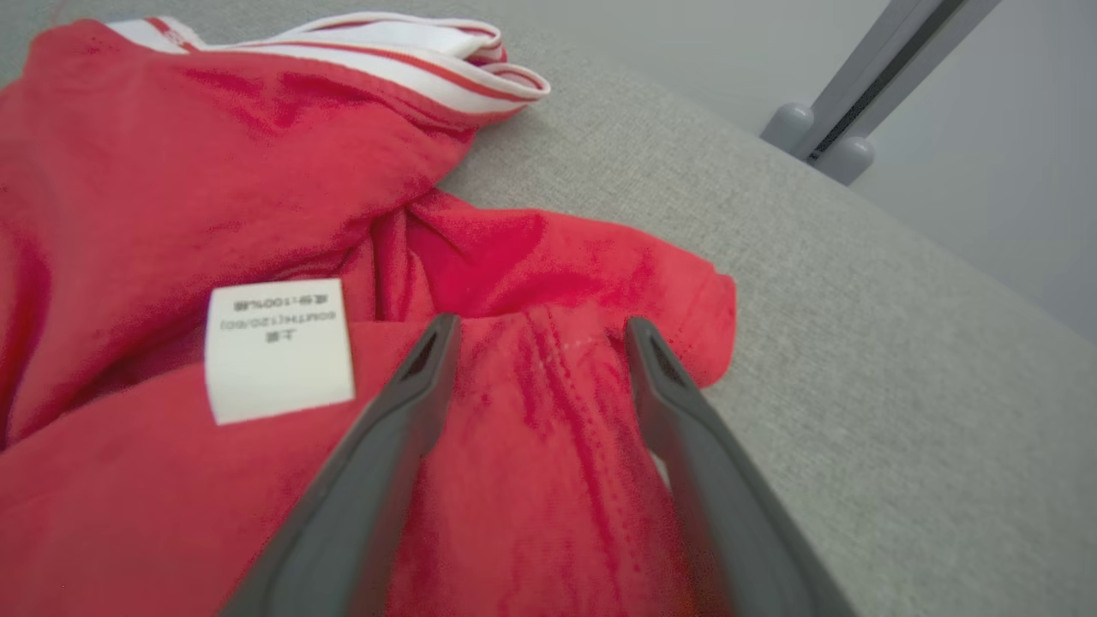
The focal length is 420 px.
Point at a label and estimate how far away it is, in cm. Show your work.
Location: (279, 348)
Edge pixels: (266, 283), (284, 413)
Span in the image = sqrt((284 - 266)**2 + (413 - 283)**2) = 131 px
Real span ~ 2.8 cm
Depth = focal length * real span / span in the image = 420 * 2.8 / 131 = 9.0 cm
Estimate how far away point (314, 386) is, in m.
0.085
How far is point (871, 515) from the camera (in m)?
0.127
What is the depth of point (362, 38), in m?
0.133
